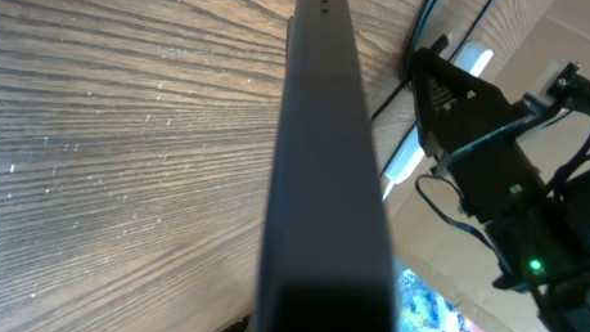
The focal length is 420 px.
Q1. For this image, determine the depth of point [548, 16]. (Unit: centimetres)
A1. 81.4 centimetres

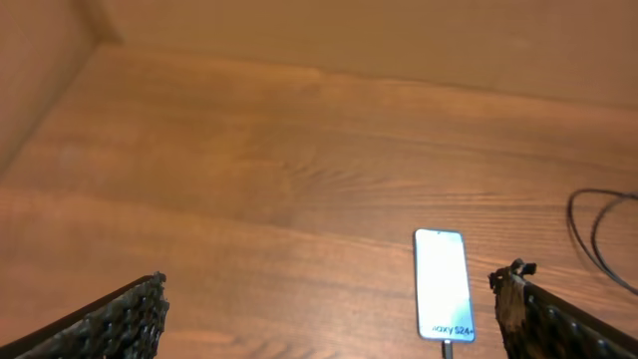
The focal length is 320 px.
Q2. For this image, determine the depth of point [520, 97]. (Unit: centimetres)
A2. 67.8 centimetres

